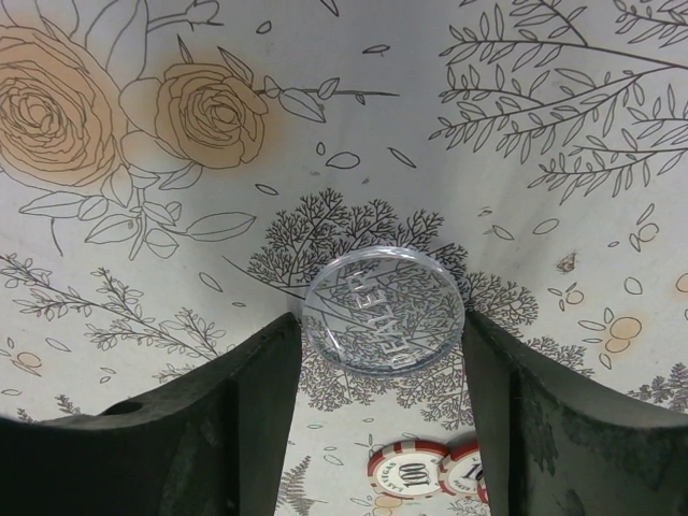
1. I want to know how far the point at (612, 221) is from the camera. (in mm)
Maybe 125 millimeters.
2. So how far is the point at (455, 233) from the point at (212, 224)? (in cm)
~6.8 centimeters
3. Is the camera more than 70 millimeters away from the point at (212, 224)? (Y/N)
Y
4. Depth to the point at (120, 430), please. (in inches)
The depth is 2.1 inches.
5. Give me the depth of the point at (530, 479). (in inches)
That's 3.1 inches.
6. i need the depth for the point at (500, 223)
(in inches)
It's roughly 5.0 inches from the lens.
